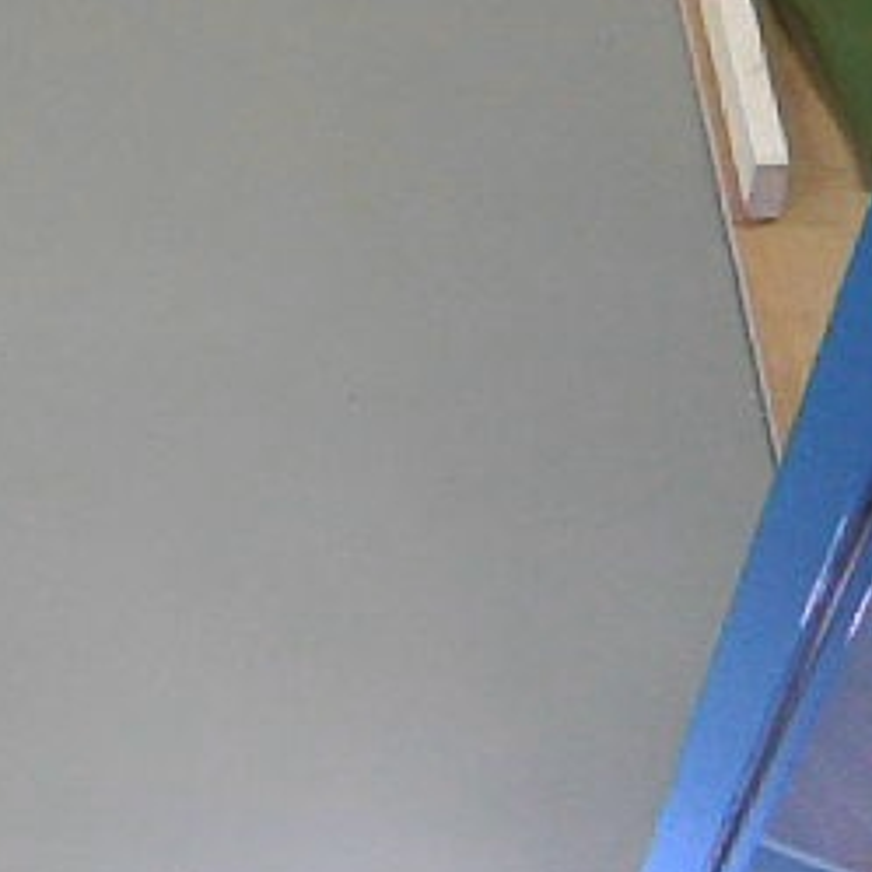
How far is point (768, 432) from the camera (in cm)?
151.4
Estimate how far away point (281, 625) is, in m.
1.424
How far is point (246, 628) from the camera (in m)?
1.414
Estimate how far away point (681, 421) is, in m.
1.542
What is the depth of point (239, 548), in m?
1.467
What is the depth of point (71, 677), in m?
1.389
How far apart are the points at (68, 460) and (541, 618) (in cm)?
43.2
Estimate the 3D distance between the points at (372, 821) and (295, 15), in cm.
89.4
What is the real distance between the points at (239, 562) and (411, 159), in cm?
48.2
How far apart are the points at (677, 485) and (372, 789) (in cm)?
37.8
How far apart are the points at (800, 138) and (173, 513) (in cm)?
72.3
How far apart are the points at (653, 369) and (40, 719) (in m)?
0.618
